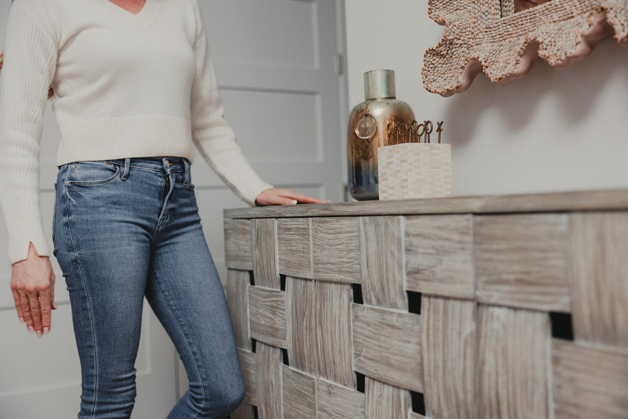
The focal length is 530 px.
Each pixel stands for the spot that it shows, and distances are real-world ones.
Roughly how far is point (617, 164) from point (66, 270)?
3.06 feet

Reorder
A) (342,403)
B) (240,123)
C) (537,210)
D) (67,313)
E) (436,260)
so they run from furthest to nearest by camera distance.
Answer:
(240,123)
(67,313)
(342,403)
(436,260)
(537,210)

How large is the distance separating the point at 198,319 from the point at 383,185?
46cm

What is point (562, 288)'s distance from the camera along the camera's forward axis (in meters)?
0.56

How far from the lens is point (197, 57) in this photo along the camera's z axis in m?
1.19

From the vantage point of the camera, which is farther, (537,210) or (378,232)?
(378,232)

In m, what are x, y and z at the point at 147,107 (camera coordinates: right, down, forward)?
(-0.32, -0.19, 1.01)

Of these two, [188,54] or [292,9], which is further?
[292,9]

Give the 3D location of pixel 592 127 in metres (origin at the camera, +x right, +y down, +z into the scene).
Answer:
(0.43, -0.13, 0.82)

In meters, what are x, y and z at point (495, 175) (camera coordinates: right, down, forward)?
(0.34, -0.06, 0.98)

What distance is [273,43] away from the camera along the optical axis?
2.04m

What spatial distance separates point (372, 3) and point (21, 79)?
773 mm

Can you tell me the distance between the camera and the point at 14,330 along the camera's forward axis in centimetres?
160

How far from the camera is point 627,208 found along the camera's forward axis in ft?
1.67

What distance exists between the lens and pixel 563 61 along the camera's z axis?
2.45 ft

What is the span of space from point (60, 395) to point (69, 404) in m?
0.04

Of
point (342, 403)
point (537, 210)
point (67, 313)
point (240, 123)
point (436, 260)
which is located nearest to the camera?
point (537, 210)

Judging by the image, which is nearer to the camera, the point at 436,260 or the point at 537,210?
the point at 537,210

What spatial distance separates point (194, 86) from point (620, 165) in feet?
2.87

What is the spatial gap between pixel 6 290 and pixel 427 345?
4.54 feet

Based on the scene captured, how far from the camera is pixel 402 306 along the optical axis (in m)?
0.77

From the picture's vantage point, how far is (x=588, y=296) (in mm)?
545

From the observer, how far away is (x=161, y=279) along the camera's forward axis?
41.9 inches
